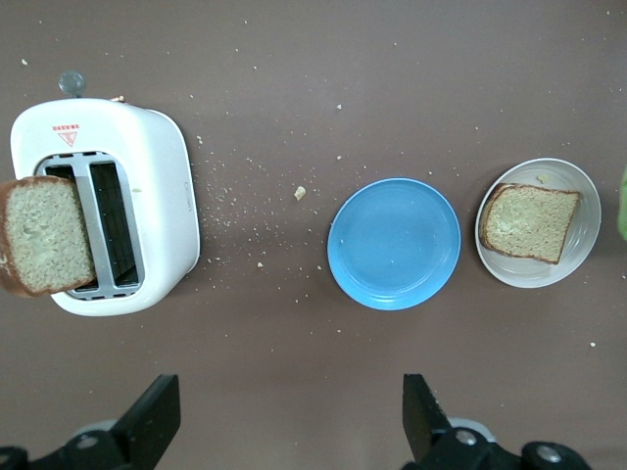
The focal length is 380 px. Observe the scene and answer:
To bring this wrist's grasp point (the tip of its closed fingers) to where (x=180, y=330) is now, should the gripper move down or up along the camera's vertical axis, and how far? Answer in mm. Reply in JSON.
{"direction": "down", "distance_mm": 77}

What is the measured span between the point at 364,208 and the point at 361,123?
119 mm

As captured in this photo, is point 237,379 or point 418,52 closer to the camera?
point 418,52

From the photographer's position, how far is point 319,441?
640mm

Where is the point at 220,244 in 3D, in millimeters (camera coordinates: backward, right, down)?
(-555, -140, 7)

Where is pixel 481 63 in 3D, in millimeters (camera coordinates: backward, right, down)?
(-531, 232, -249)

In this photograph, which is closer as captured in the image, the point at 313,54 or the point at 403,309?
the point at 313,54

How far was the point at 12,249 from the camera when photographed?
301 millimetres

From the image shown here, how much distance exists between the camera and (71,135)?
357 mm

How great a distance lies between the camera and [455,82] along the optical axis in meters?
0.534

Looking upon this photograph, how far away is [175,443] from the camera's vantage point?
0.620 metres

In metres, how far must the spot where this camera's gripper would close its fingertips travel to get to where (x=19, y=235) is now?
0.282

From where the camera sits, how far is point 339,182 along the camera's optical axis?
550mm

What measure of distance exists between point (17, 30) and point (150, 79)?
166 millimetres

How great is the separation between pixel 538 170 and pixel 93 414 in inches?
30.88

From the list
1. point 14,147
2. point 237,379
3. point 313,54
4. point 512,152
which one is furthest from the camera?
point 237,379

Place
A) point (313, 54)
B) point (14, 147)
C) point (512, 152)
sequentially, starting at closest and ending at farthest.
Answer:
1. point (14, 147)
2. point (313, 54)
3. point (512, 152)

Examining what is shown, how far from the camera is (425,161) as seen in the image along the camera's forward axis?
55.4cm

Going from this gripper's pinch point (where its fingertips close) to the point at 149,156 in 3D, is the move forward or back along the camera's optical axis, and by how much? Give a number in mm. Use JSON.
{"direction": "forward", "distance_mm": 216}

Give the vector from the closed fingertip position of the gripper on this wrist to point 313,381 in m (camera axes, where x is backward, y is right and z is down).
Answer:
(-0.451, 0.004, 0.168)

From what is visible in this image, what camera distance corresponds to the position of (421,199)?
21.68 inches

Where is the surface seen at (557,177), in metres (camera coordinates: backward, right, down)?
(-0.567, 0.363, -0.093)

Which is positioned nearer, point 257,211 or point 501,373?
point 257,211

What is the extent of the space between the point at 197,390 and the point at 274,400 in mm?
125

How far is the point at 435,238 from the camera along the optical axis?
0.569 metres

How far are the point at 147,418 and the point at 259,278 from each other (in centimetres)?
45.1

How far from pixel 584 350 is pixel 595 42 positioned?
48.5 cm
